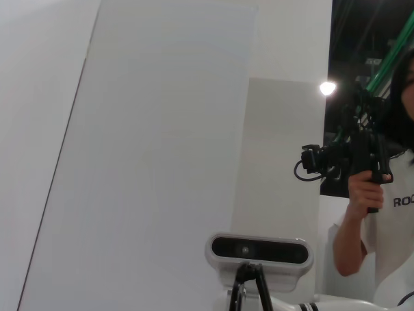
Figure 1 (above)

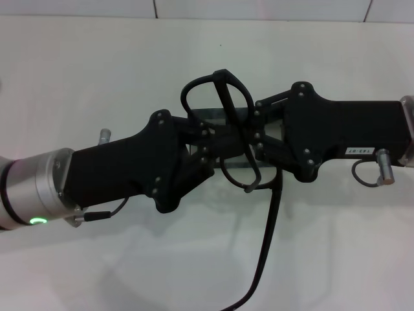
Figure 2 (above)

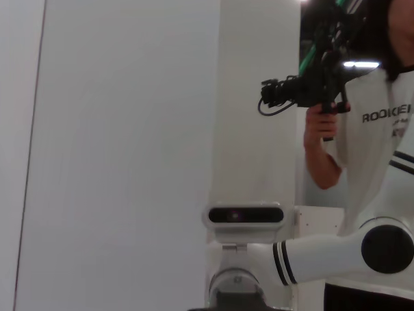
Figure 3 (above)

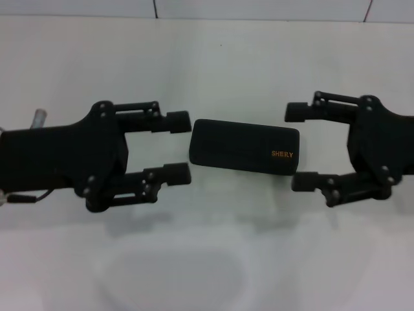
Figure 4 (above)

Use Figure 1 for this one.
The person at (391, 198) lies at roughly 1155mm from the camera.
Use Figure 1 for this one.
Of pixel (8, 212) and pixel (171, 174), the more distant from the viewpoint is pixel (171, 174).
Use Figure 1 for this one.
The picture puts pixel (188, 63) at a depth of 1001mm.
